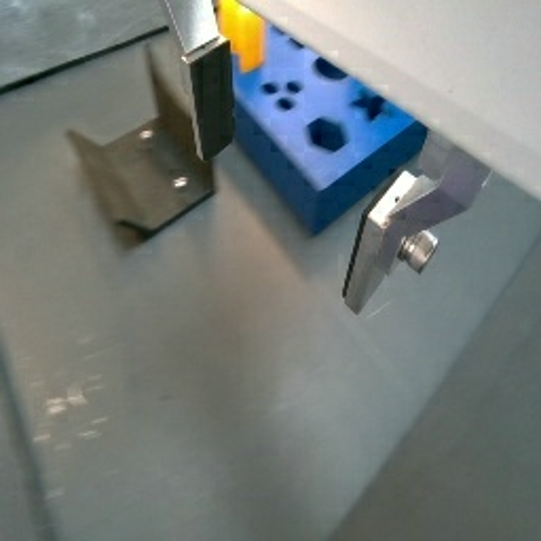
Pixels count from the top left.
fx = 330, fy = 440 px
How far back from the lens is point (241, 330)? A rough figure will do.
0.29m
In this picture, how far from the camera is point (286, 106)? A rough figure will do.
0.36m
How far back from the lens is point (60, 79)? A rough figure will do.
0.44m
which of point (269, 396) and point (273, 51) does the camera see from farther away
point (273, 51)
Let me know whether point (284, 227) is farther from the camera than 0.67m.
no
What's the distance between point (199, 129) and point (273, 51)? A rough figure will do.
0.30m
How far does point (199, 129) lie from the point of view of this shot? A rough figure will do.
0.15m
